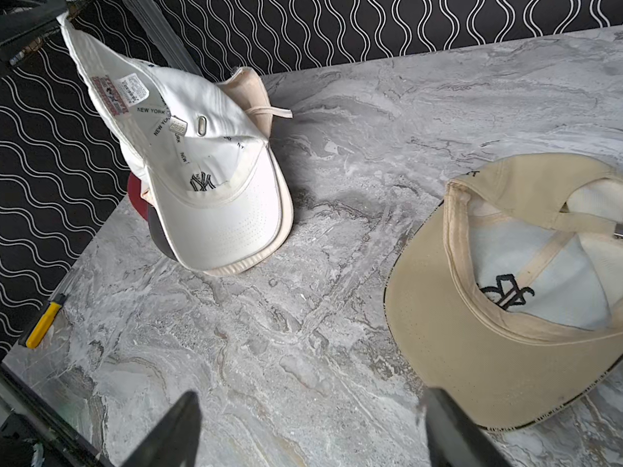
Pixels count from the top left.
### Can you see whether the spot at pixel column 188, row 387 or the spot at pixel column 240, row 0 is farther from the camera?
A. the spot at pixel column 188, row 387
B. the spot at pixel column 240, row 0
B

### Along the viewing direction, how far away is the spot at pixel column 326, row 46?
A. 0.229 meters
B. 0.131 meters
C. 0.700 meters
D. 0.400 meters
C

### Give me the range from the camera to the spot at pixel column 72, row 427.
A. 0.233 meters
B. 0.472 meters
B

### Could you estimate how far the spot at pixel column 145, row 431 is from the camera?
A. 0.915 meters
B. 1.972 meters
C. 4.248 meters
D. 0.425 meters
D

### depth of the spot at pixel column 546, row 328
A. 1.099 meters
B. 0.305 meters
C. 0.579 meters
B

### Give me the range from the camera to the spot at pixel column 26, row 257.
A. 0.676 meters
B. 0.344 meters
A

